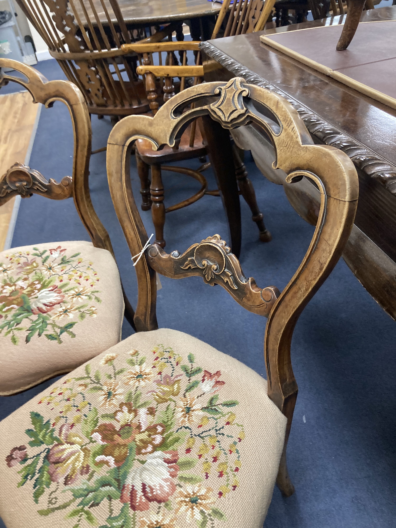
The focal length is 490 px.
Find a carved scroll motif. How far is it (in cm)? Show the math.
Position in the image: (214, 272)
Opposite edges: (151, 245), (275, 299)
Size in pixels = √((275 - 151)² + (299 - 245)²) = 135 px
Physical size ≈ 24.1 cm
Distance from the camera = focal length × physical size / size in pixels = 490 × 24.1 / 135 = 87.5 cm
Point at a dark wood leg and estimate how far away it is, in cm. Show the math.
Position in the image: (224, 176)
Opposite edges: (207, 115), (238, 256)
Size in pixels = √((238 - 207)² + (256 - 115)²) = 144 px
Physical size ≈ 42.8 cm
Distance from the camera = focal length × physical size / size in pixels = 490 × 42.8 / 144 = 145.6 cm
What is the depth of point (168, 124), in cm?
86.5
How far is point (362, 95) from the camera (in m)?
0.919
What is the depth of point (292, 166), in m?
0.733
